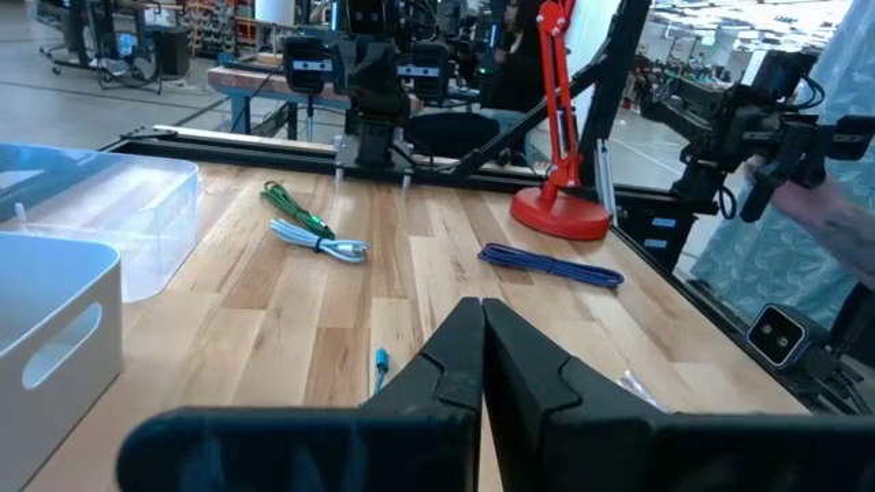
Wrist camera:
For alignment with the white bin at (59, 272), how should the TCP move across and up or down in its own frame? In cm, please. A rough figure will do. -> Shift 25 centimeters left and 5 centimeters down.
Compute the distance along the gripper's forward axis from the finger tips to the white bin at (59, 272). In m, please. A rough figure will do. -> 0.16 meters or so.
